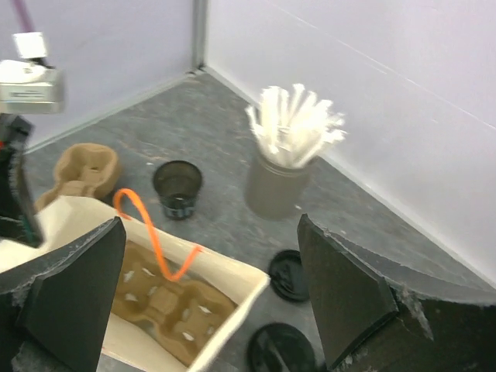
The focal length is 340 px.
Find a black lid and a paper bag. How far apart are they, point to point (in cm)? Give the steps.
Black lid: pixel (278, 353), depth ≈ 41.8 cm
Paper bag: pixel (73, 215), depth ≈ 34.8 cm
Gap across the image ≈ 29.0 cm
Depth gap = 41.8 − 34.8 = 7.0 cm
Distance = √(gap across the image² + depth gap²) = √(29.0² + 7.0²) = 29.8 cm
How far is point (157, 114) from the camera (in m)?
0.819
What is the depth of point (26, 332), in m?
0.071
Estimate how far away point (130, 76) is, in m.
0.871
